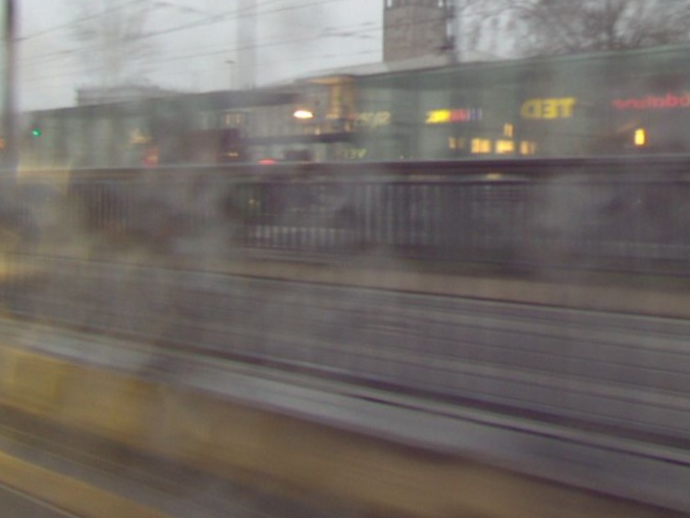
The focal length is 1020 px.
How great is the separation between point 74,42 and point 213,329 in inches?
294

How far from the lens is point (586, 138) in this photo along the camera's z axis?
13010 millimetres

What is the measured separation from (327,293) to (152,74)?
854 cm

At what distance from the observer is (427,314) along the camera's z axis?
1161 cm

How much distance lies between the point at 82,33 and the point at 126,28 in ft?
2.77

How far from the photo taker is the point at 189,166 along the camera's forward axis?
19.7 metres

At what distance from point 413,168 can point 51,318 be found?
6.96 meters

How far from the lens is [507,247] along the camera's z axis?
39.9 ft

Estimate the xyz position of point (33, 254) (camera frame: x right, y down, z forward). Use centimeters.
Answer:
(-544, -11, 1846)

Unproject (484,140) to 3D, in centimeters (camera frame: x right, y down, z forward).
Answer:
(198, -162, 1414)

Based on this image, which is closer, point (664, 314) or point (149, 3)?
point (664, 314)

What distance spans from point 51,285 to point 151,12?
5250 mm

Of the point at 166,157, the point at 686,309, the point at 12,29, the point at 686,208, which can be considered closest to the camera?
the point at 686,309

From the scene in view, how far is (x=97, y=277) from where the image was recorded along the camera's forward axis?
1677cm

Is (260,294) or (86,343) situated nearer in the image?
(260,294)

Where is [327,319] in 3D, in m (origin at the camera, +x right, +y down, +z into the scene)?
(-0.19, 0.71, 12.72)

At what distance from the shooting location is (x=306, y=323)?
1290 centimetres

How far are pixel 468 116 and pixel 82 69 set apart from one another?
847cm

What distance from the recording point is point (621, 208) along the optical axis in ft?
41.6

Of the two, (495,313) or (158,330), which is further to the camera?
(158,330)

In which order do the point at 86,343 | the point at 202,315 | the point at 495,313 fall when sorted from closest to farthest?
the point at 495,313 < the point at 202,315 < the point at 86,343

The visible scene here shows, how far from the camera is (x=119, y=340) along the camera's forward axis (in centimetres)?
1623

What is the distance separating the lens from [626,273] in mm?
11586
